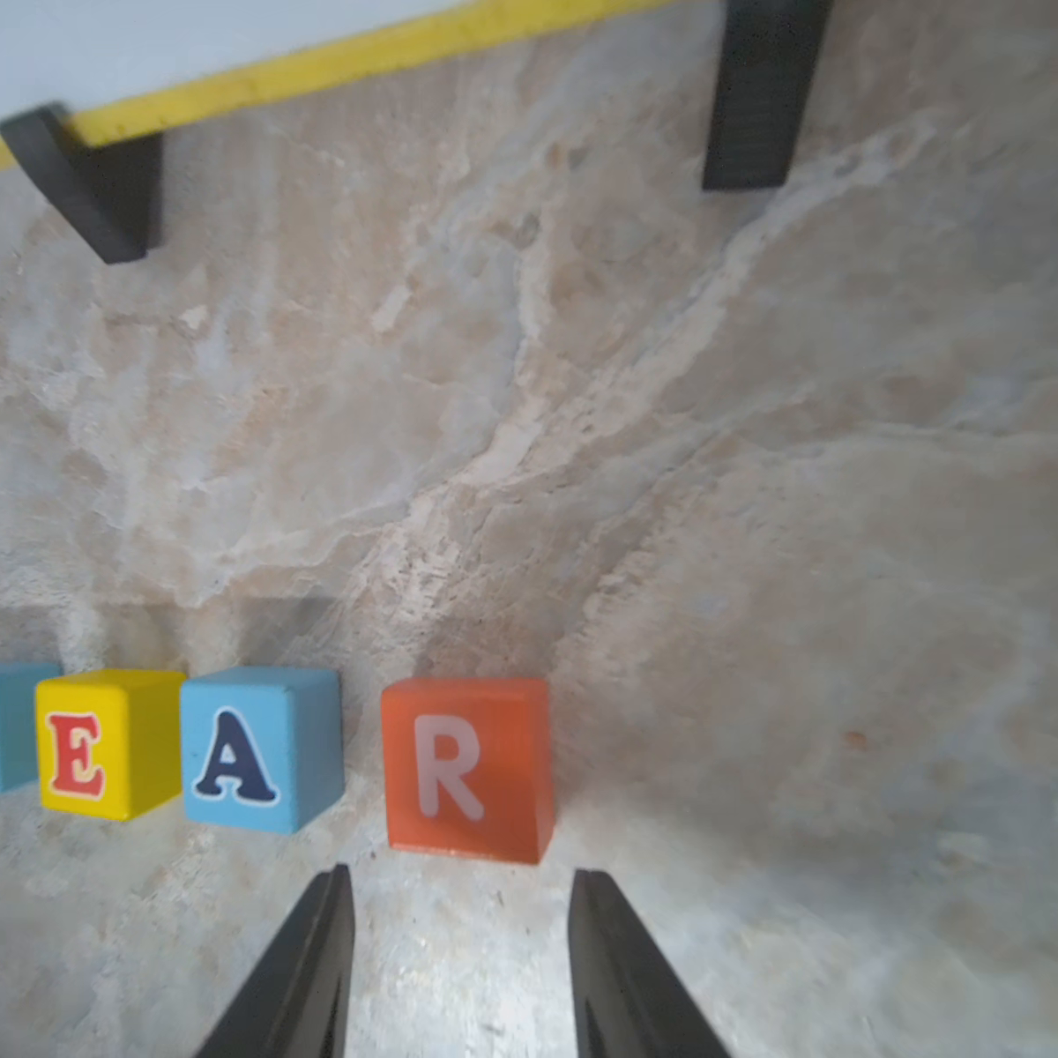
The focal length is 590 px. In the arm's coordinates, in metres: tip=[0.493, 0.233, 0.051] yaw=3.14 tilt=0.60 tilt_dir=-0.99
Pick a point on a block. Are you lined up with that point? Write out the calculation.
Block: at (249, 750)
Spot straight below the gripper: (493, 856)
Gap right in the picture ≈ -0.053 m
Gap up in the picture ≈ 0.013 m
Picture right, in the arm's axes = (cos(yaw), sin(yaw)) = (cos(3.14), sin(3.14)) = (-1.000, 0.002)
Picture up, in the arm's axes = (-sin(yaw), cos(yaw)) = (-0.002, -1.000)
Move = gap right · picture right + gap up · picture up = -0.053 · (-1.000, 0.002) + 0.013 · (-0.002, -1.000) = (0.053, -0.013) m
Target = tip + move = (0.493, 0.233) + (0.053, -0.013) = (0.546, 0.220) m
Distance to move = √(0.053² + (-0.013)²) = 0.055 m
Lined up (within 0.02 m)? 0.055 ≥ 0.02, so no
